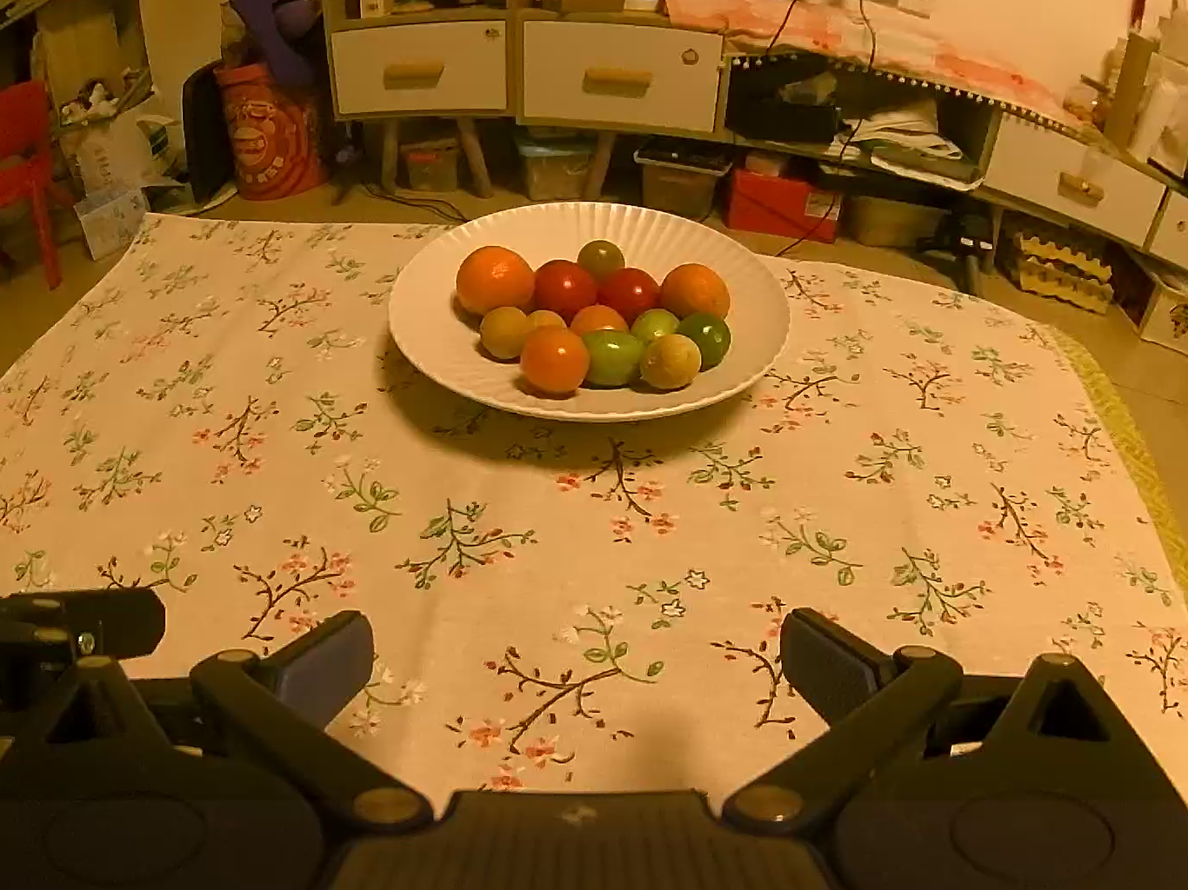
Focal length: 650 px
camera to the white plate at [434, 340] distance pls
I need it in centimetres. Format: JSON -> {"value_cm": 30.6}
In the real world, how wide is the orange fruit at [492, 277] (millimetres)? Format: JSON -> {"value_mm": 40}
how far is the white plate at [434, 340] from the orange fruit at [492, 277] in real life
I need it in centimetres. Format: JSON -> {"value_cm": 4.4}
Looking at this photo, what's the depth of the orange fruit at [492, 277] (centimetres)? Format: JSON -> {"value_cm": 31.4}
